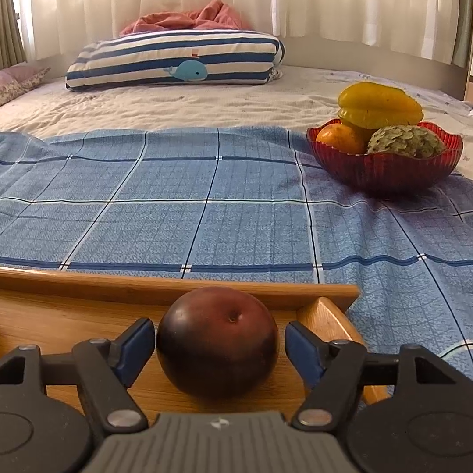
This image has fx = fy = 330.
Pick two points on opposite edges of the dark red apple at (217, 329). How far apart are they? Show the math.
Actual span ≈ 5.1 cm
Endpoints: (217, 286), (217, 399)
Apparent span = 399 − 286 = 113 px
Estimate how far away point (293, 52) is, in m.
1.251
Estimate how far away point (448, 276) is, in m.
0.240
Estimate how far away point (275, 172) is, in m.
0.399
